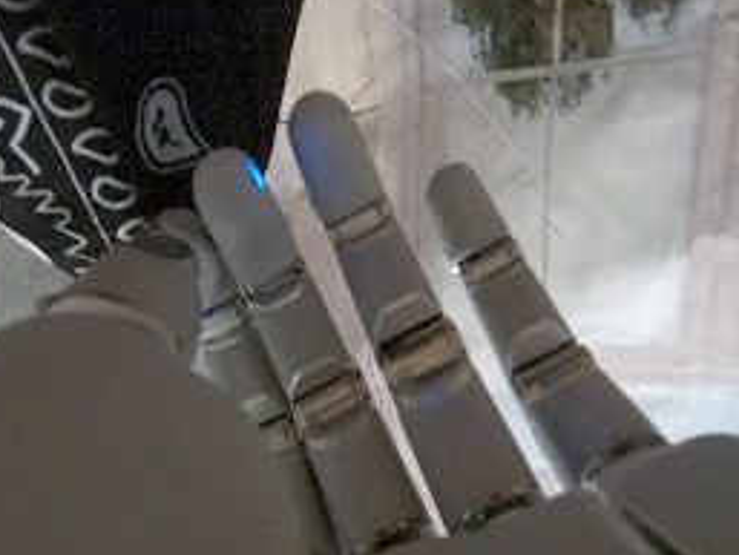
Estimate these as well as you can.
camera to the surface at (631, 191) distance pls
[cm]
~39.4 centimetres

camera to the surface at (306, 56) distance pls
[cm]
~51.8 centimetres

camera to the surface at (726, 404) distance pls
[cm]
~43.2 centimetres

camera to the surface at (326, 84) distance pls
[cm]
~51.8 centimetres

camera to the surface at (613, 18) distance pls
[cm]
~38.6 centimetres

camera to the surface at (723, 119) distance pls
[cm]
~36.2 centimetres

